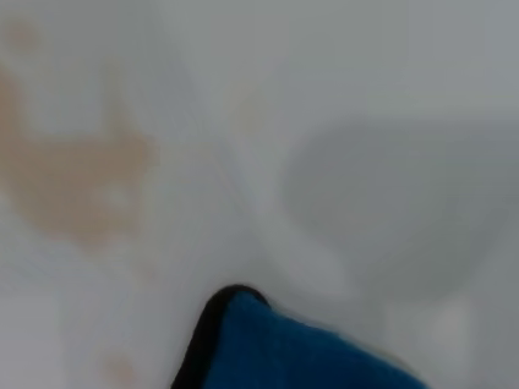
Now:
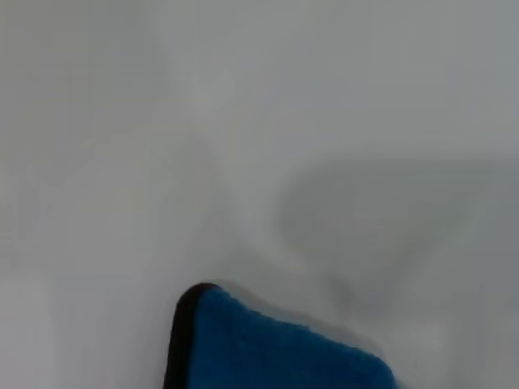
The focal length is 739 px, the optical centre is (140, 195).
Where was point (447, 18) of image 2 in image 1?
out of view
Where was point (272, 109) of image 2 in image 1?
out of view
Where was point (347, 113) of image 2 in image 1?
out of view
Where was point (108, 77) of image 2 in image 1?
out of view
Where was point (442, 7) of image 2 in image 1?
out of view
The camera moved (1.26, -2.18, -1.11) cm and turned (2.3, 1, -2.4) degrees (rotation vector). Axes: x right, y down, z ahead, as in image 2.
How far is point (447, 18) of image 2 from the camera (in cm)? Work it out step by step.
In image 1: out of view, so can't triangulate
Depth ~ 25.5 cm
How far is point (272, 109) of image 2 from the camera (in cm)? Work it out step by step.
In image 1: out of view, so can't triangulate
Depth ~ 23.9 cm
